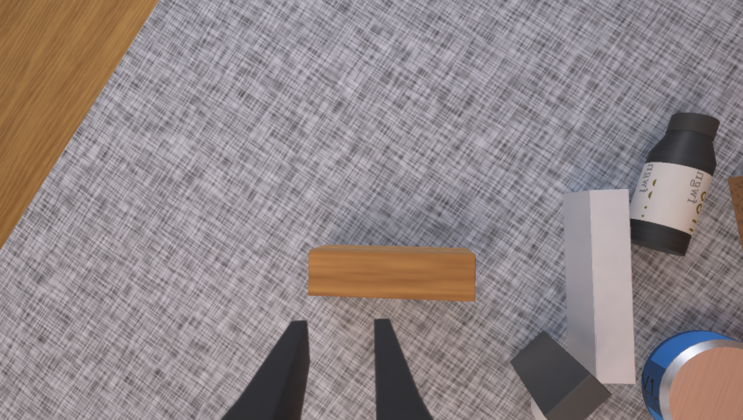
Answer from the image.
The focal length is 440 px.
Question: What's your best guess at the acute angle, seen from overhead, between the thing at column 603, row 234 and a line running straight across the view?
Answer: Around 88 degrees.

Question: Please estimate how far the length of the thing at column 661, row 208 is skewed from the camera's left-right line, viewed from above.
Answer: Around 72 degrees.

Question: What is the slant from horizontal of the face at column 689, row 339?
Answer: Around 90 degrees.

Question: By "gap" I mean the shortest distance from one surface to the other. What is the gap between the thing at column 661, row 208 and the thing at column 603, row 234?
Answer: Around 0.010 m.

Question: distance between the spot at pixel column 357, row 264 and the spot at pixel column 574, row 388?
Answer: Around 0.152 m.

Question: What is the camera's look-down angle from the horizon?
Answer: Around 84 degrees.

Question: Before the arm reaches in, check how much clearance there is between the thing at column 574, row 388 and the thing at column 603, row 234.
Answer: Around 0.007 m.

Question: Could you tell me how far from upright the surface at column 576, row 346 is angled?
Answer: Around 0 degrees.

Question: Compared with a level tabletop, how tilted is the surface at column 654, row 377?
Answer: Around 90 degrees.

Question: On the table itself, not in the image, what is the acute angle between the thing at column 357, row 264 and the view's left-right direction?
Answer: Around 1 degree.

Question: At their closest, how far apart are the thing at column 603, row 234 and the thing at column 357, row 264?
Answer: Around 0.077 m.

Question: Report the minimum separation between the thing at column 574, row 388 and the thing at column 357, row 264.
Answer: Around 0.066 m.

